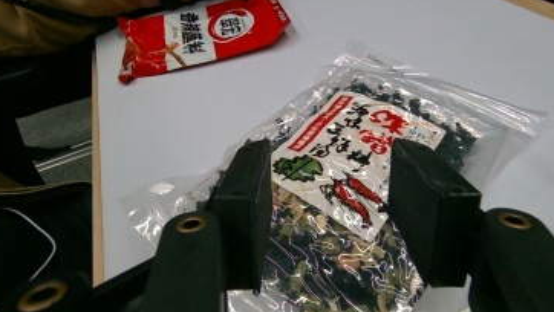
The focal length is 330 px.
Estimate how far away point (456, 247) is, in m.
0.075
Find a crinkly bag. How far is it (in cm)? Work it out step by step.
Position in the image: (222, 29)
Endpoints: (124, 52), (282, 8)
Span in the image = sqrt((282 - 124)^2 + (52 - 8)^2) = 164 px
Real span: about 20.4 cm
Distance = focal length * real span / span in the image = 330 * 20.4 / 164 = 41.0 cm
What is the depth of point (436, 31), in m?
0.393
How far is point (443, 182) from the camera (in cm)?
7.7
